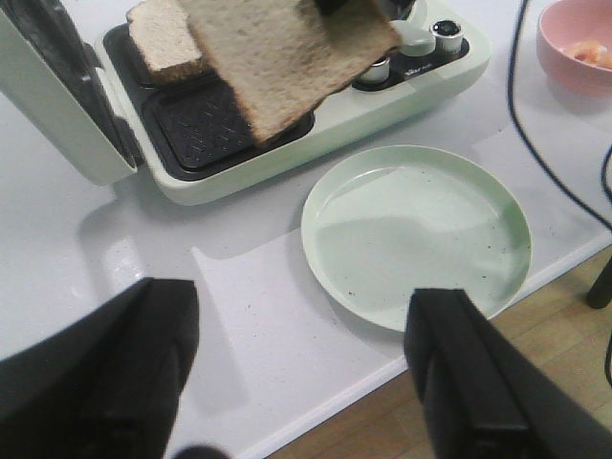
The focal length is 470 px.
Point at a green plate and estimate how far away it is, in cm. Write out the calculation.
Pixel: (403, 219)
Edge pixels: (306, 253), (524, 217)
Apparent size = √((524 − 306)² + (253 − 217)²) = 221 px
Real size ≈ 18.2 cm
Depth = focal length × real size ÷ apparent size = 470 × 18.2 ÷ 221 = 38.7 cm
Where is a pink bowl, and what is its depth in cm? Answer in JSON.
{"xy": [568, 23], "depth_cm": 52.0}
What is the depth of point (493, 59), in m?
0.544
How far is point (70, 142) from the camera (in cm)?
29.1
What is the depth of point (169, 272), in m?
0.398
